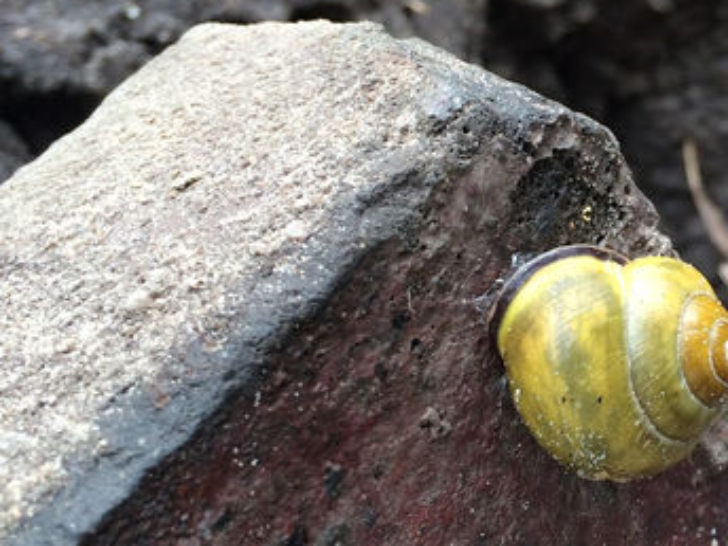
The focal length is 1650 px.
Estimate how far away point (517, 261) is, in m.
0.134
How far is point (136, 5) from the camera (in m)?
0.174
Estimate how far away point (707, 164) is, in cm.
22.2
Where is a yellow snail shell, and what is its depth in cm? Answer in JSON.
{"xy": [614, 358], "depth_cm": 12.9}
